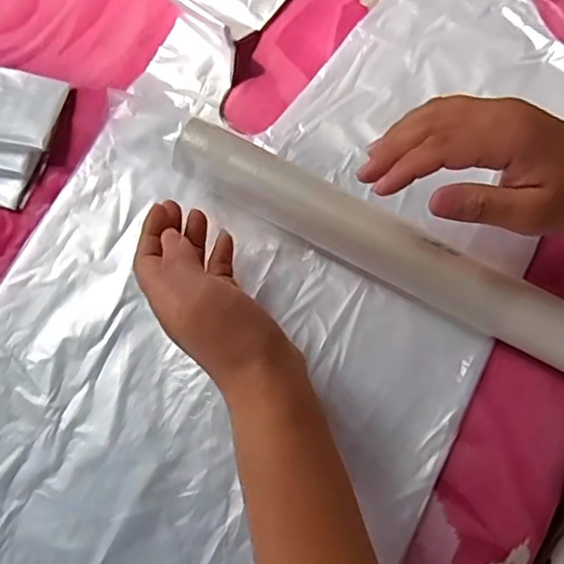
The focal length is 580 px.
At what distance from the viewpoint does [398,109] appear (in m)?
0.433

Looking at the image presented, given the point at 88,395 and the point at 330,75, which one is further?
the point at 330,75

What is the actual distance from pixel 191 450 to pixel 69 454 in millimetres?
78

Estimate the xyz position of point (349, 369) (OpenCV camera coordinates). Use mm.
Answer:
(45, 58, 373)

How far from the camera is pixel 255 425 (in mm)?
273

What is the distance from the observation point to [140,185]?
1.362 feet

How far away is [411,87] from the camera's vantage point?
1.442ft

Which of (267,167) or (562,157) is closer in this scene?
(562,157)

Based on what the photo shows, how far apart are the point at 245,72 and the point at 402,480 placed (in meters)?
0.311

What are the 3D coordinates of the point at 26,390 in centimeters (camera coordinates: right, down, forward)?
(-16.0, 7.0, 37.7)

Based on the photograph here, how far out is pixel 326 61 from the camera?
450mm

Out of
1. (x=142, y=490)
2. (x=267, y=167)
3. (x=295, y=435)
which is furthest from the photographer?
(x=267, y=167)

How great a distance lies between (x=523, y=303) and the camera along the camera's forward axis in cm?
34.5

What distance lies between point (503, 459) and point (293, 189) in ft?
0.711

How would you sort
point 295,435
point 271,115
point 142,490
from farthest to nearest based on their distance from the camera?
point 271,115 → point 142,490 → point 295,435

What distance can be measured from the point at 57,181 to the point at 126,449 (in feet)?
0.633

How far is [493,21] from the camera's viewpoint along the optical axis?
1.479ft

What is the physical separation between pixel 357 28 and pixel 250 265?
0.201m

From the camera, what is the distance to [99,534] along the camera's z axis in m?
0.343

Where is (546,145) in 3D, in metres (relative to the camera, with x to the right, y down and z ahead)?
(0.131, -0.066, 0.287)

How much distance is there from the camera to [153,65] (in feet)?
1.487

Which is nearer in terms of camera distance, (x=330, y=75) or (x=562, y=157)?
(x=562, y=157)

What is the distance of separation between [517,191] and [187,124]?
211 mm
